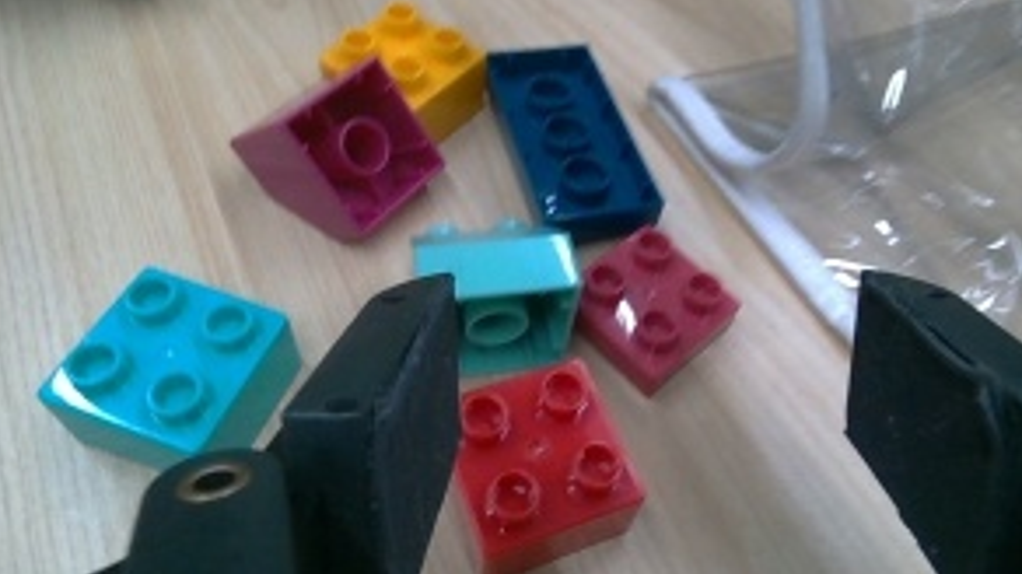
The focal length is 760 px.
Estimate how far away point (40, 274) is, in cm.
16.8
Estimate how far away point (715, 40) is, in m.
0.258
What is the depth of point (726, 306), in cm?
18.0
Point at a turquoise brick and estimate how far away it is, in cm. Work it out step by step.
Pixel: (166, 390)
Edges: (140, 458), (202, 287)
Apparent size = √((202 - 140)² + (458 - 287)²) = 182 px
True size ≈ 3.3 cm
Depth = focal length × true size / apparent size = 760 × 3.3 / 182 = 13.8 cm
